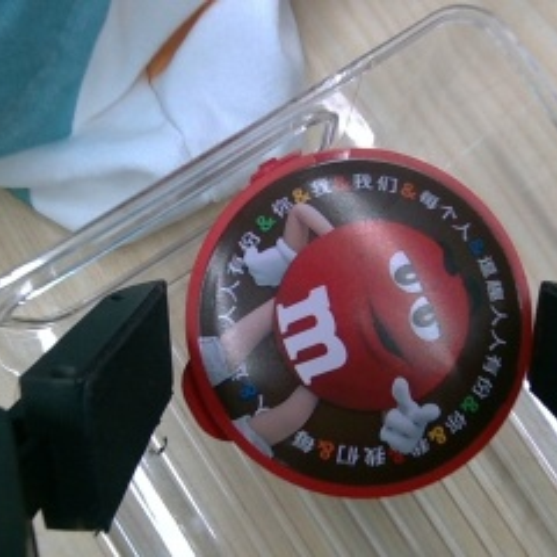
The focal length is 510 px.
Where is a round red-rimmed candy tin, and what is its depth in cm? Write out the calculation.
Location: (358, 307)
Edge pixels: (357, 149), (357, 495)
Apparent size = 495 - 149 = 346 px
Actual size: about 5.7 cm
Depth = focal length * actual size / apparent size = 510 * 5.7 / 346 = 8.4 cm
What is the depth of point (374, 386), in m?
0.08
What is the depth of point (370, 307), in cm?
8.2
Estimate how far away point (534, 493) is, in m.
0.17
